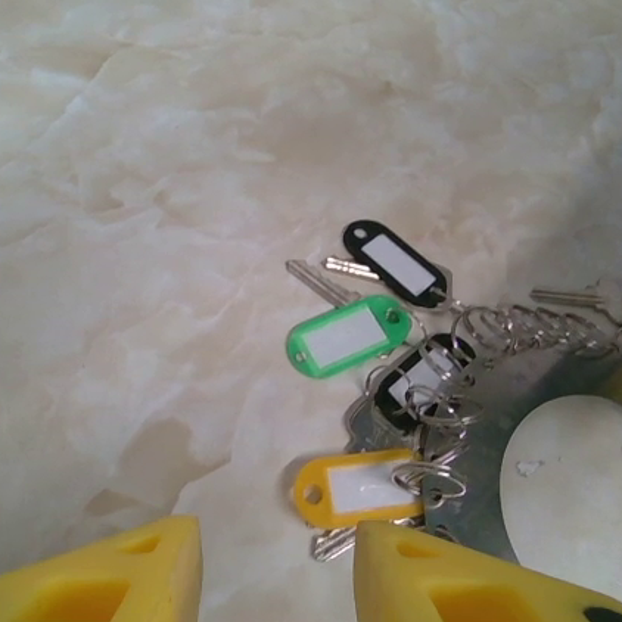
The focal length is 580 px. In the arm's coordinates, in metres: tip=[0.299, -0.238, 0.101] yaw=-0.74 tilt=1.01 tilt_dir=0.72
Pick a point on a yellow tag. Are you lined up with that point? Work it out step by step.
Yellow tag: pixel (355, 487)
Where the gripper would land if it went straight down: (224, 605)
Error right in the image ≈ 0.041 m
Error up in the image ≈ 0.036 m
Image right, in the arm's axes = (cos(yaw), sin(yaw)) = (cos(-0.74), sin(-0.74)) = (0.738, -0.674)
Image up, in the arm's axes = (-sin(yaw), cos(yaw)) = (0.674, 0.738)
Move = error right × image right + error up × image up = 0.041 × (0.738, -0.674) + 0.036 × (0.674, 0.738) = (0.055, -0.001) m
Goal = tip + move = (0.299, -0.238) + (0.055, -0.001) = (0.354, -0.239) m
Distance to move = √(0.055² + (-0.001)²) = 0.055 m
Lined up (within 0.02 m)? 0.055 ≥ 0.02, so no
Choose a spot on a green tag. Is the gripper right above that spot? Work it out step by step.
Green tag: pixel (347, 335)
Where the gripper would land if it went straight down: (224, 605)
Error right in the image ≈ 0.040 m
Error up in the image ≈ 0.091 m
Image right, in the arm's axes = (cos(yaw), sin(yaw)) = (cos(-0.74), sin(-0.74)) = (0.738, -0.674)
Image up, in the arm's axes = (-sin(yaw), cos(yaw)) = (0.674, 0.738)
Move = error right × image right + error up × image up = 0.040 × (0.738, -0.674) + 0.091 × (0.674, 0.738) = (0.091, 0.040) m
Goal = tip + move = (0.299, -0.238) + (0.091, 0.040) = (0.390, -0.198) m
Distance to move = √(0.091² + 0.040²) = 0.099 m
Lined up (within 0.02 m)? 0.099 ≥ 0.02, so no
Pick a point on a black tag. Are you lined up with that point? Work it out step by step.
Black tag: pixel (395, 260)
Where the gripper would land if it went straight down: (224, 605)
Error right in the image ≈ 0.062 m
Error up in the image ≈ 0.128 m
Image right, in the arm's axes = (cos(yaw), sin(yaw)) = (cos(-0.74), sin(-0.74)) = (0.738, -0.674)
Image up, in the arm's axes = (-sin(yaw), cos(yaw)) = (0.674, 0.738)
Move = error right × image right + error up × image up = 0.062 × (0.738, -0.674) + 0.128 × (0.674, 0.738) = (0.132, 0.053) m
Goal = tip + move = (0.299, -0.238) + (0.132, 0.053) = (0.431, -0.185) m
Distance to move = √(0.132² + 0.053²) = 0.142 m
Lined up (within 0.02 m)? 0.142 ≥ 0.02, so no
